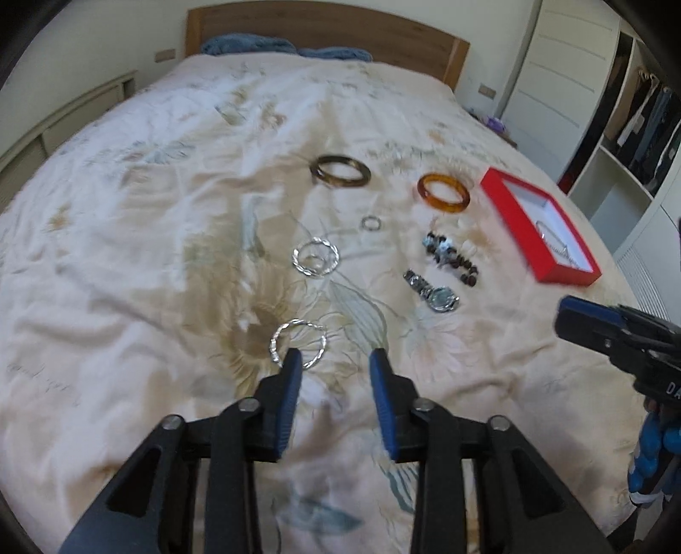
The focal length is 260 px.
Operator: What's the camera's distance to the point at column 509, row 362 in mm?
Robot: About 193 mm.
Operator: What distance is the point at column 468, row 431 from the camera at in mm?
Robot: About 67 mm.
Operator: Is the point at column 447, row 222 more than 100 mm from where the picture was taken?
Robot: Yes.
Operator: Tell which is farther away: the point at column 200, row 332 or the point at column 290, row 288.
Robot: The point at column 290, row 288.
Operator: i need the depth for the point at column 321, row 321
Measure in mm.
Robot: About 189 mm.
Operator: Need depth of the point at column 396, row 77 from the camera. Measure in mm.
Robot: About 996 mm.
